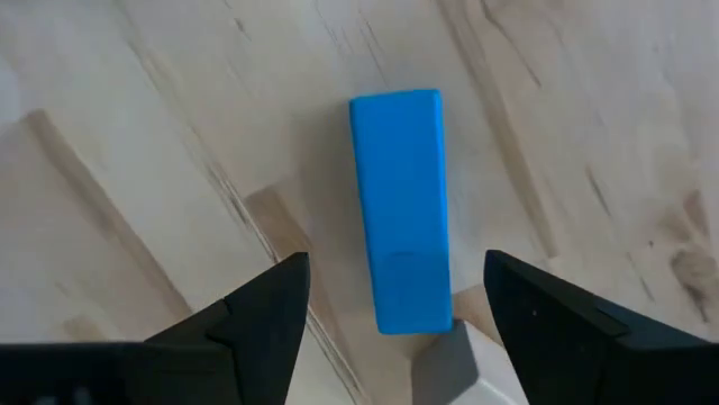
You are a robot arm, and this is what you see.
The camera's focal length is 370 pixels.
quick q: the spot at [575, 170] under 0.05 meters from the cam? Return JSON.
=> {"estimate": false}
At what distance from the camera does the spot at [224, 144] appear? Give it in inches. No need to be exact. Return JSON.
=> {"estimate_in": 5}
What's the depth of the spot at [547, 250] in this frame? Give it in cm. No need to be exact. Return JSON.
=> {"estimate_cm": 12}
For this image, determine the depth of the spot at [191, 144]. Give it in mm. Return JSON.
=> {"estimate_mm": 118}
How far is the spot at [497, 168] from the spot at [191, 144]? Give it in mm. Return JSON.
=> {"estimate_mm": 98}
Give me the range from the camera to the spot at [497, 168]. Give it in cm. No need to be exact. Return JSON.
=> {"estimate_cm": 11}
